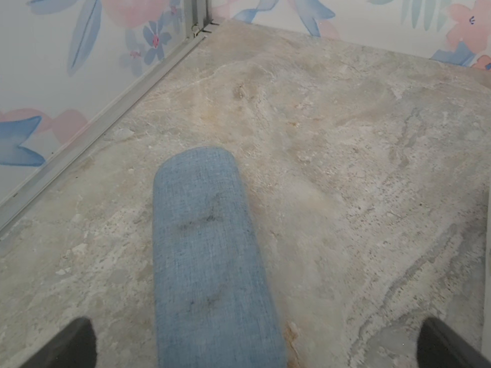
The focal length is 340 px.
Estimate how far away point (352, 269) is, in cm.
21.5
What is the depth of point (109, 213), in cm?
23.8
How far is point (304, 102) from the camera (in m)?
0.349
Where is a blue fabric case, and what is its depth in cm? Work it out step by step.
Position in the image: (214, 290)
Endpoints: (154, 294), (268, 287)
Apparent size = sqrt((268 - 154)**2 + (294 - 287)**2) = 114 px
Real size ~ 5.7 cm
Depth = focal length * real size / apparent size = 340 * 5.7 / 114 = 17.0 cm
